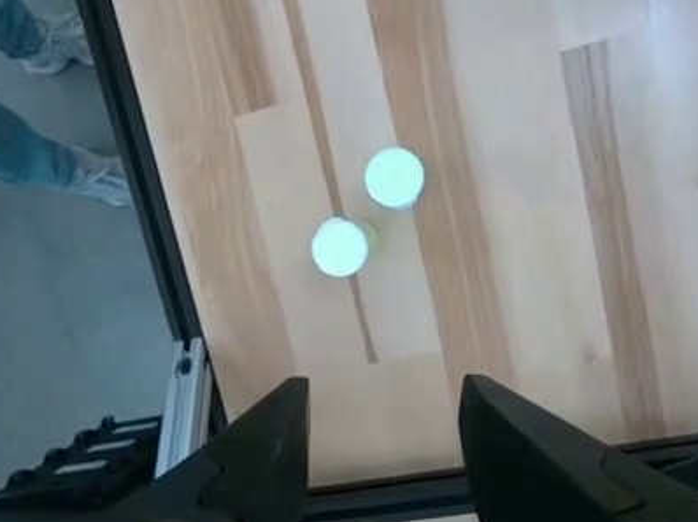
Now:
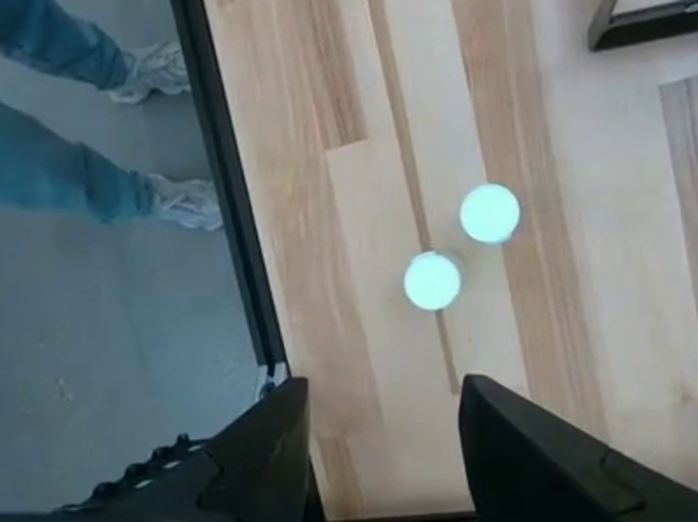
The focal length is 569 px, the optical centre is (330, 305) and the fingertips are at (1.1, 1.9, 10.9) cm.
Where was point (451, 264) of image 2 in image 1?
[358, 230]
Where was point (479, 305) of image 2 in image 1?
[390, 271]
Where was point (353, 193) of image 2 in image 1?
[263, 161]
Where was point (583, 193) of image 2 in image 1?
[489, 158]
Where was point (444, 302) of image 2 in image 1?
[352, 268]
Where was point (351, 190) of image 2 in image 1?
[261, 157]
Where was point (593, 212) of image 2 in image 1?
[500, 177]
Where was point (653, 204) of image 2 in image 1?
[556, 169]
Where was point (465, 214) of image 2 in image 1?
[370, 179]
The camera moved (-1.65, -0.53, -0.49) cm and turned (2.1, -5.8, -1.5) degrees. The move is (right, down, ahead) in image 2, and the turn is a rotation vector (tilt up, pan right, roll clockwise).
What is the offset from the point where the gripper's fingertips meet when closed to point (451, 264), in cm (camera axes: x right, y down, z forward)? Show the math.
Same point in image 1: (358, 230)
Lens distortion: small
With the camera's turn undone = (358, 230) rotated by (-2.1, 5.8, 1.5) degrees = (418, 252)
Disparity in x = 418 - 451 = -33 px
Pixels from centre = 418 - 330 = 88 px
Depth = (focal length * move right - pixels from centre * move ahead) / disparity = (569 * (-1.65) - 88 * (-0.49)) / (-33) = (-938.85 - (-43.12)) / (-33) = -895.73 / (-33) = 27.1 cm
Right of the camera = (x - centre x) * depth / focal length = (451 - 330) * 27.1 / 569 = 5.8 cm
Down from the camera = (y - centre y) * depth / focal length = (264 - 305) * 27.1 / 569 = -2.0 cm
Offset = (right, down, depth) - fingertips = (5.8, -2.0, 27.1) - (1.1, 1.9, 10.9) = (4.7, -3.9, 16.2) cm
Between the fingers? no
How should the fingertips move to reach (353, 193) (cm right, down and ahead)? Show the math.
Same point in image 1: (263, 161)
Lens distortion: small
With the camera's turn undone = (263, 161) rotated by (-2.1, 5.8, 1.5) degrees = (325, 183)
Disparity in x = 325 - 353 = -28 px
Pixels from centre = 325 - 330 = -5 px
Depth = (focal length * move right - pixels from centre * move ahead) / disparity = (569 * (-1.65) - (-5) * (-0.49)) / (-28) = (-938.85 - 2.45) / (-28) = -941.3 / (-28) = 33.6 cm
Right of the camera = (x - centre x) * depth / focal length = (353 - 330) * 33.6 / 569 = 1.4 cm
Down from the camera = (y - centre y) * depth / focal length = (193 - 305) * 33.6 / 569 = -6.6 cm
Offset = (right, down, depth) - fingertips = (1.4, -6.6, 33.6) - (1.1, 1.9, 10.9) = (0.3, -8.5, 22.7) cm
Between the fingers? no
